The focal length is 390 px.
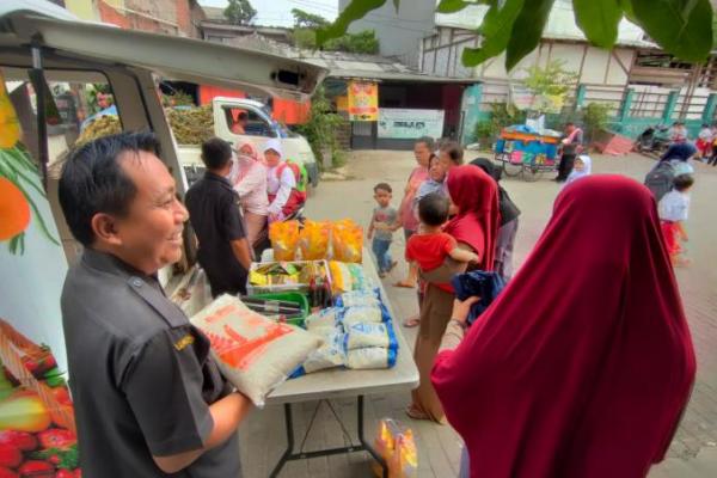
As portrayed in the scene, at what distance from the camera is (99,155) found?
903 mm

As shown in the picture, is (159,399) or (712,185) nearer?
(159,399)

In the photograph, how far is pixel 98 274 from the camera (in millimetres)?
903

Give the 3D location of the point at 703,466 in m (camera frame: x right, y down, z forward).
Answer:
(2.19, 1.45, 2.47)

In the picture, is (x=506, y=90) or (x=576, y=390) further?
(x=506, y=90)

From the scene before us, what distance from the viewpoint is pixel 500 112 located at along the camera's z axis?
15.7 m

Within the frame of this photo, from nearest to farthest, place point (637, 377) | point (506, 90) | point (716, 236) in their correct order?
point (637, 377) < point (716, 236) < point (506, 90)

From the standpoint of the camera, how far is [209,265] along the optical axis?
2.74 metres

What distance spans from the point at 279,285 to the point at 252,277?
18 centimetres

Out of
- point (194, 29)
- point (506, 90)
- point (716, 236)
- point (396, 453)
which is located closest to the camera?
point (396, 453)

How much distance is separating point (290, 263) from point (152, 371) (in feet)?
5.78

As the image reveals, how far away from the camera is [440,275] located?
2334 mm

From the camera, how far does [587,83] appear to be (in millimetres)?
16703

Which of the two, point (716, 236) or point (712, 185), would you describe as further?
point (712, 185)

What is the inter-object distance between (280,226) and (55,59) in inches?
62.4

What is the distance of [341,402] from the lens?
2895mm

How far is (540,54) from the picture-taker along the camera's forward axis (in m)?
16.1

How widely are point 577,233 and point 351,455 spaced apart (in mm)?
2083

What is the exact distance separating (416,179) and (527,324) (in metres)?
3.14

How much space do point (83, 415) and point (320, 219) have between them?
624 centimetres

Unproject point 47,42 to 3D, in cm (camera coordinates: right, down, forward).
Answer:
(-109, -69, 137)

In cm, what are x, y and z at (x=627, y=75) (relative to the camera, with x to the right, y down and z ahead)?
(1178, -713, 1702)

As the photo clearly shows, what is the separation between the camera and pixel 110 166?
0.90m
